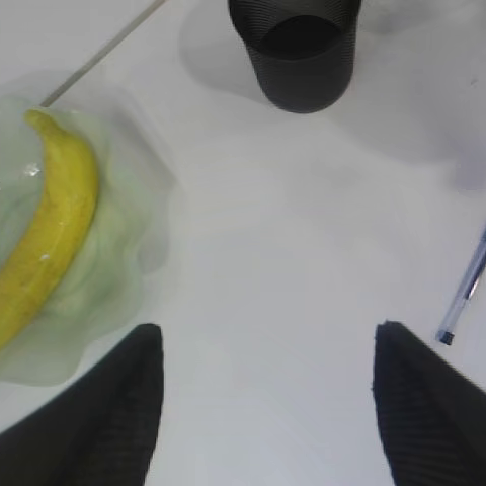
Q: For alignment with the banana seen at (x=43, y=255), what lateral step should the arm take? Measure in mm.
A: left 169 mm
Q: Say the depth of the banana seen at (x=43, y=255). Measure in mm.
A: 381 mm
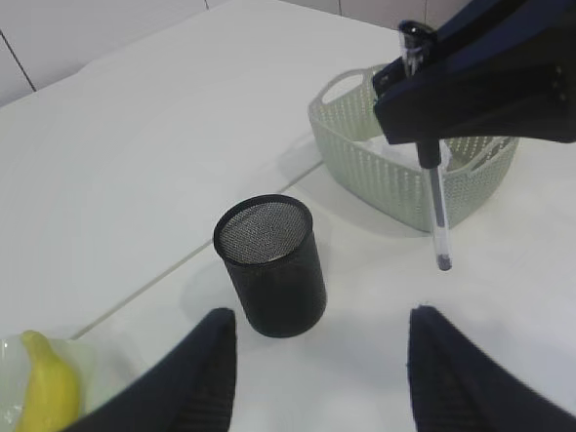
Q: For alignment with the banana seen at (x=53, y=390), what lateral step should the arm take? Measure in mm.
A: left 198 mm
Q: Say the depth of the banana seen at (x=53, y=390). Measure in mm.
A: 363 mm
